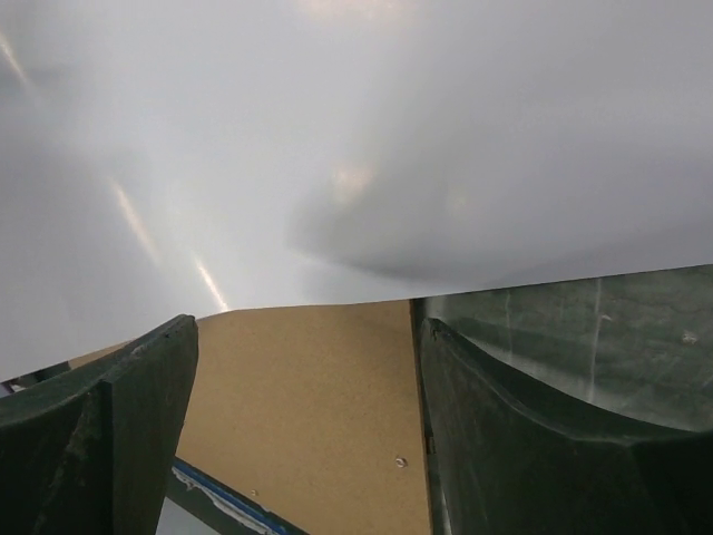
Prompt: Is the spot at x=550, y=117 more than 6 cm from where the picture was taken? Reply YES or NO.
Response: YES

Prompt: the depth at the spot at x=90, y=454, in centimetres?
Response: The camera is 7.9 cm from the spot at x=90, y=454.

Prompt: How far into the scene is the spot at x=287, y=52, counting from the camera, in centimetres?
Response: Depth: 13.8 cm.

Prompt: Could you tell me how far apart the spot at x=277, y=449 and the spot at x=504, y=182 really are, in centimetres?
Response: Roughly 18.2 cm in a straight line.

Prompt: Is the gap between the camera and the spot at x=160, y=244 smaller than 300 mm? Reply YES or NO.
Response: YES

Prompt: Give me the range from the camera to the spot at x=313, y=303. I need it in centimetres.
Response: 18.1 cm or so.

